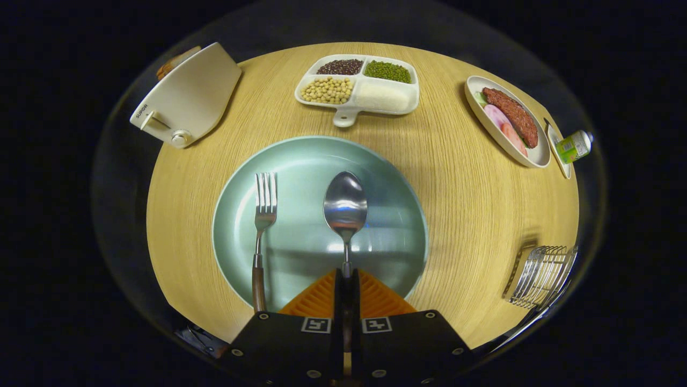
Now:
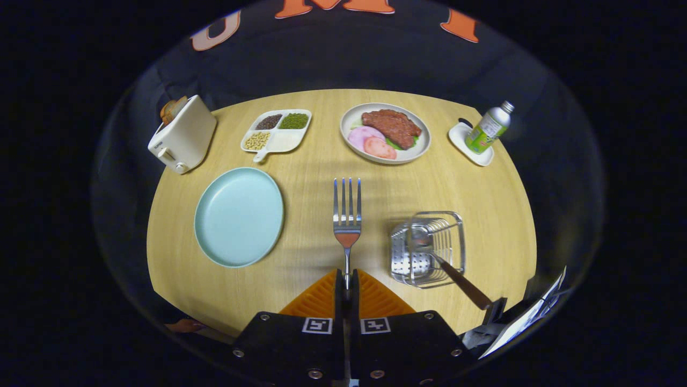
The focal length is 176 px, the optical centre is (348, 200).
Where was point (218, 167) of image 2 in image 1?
[246, 133]
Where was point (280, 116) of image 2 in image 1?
[358, 61]
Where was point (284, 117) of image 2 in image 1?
[367, 63]
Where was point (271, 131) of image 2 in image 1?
[353, 78]
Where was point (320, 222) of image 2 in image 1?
[460, 245]
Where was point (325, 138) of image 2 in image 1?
[445, 107]
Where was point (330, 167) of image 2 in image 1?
[467, 154]
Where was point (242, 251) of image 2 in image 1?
hidden
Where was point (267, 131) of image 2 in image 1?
[343, 78]
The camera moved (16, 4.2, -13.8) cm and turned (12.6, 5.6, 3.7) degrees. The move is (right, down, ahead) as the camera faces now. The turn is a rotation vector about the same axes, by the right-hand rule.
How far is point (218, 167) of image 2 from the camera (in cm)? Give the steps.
In image 1: (246, 133)
Lens distortion: too large to triangulate
Estimated depth ≈ 34.7 cm
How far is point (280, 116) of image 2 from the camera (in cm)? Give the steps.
In image 1: (358, 61)
Lens distortion: too large to triangulate
Estimated depth ≈ 39.1 cm
